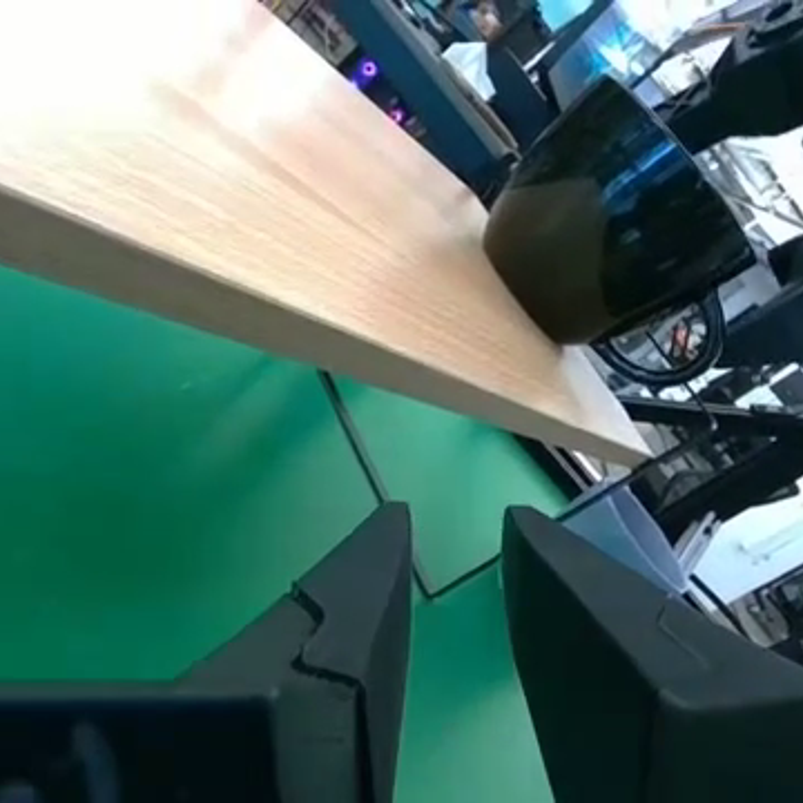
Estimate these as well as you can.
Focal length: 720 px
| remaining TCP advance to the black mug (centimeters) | 20.8 |
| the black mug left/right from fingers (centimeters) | 8.0 right |
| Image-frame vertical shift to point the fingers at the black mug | up |
